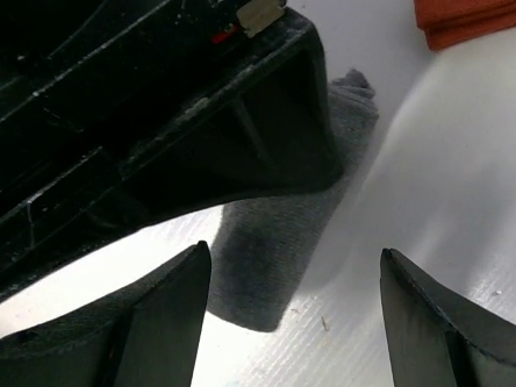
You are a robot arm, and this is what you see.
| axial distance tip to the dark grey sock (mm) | 14 |
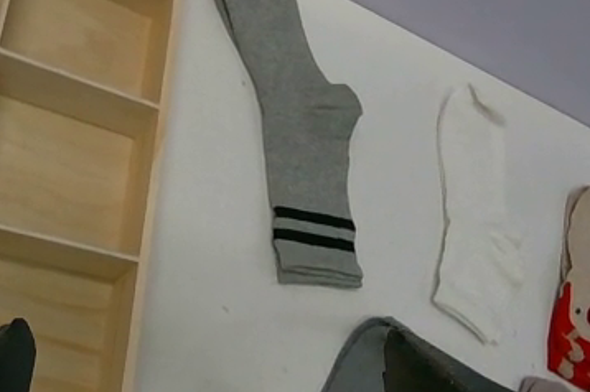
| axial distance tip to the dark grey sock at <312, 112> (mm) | 368 |
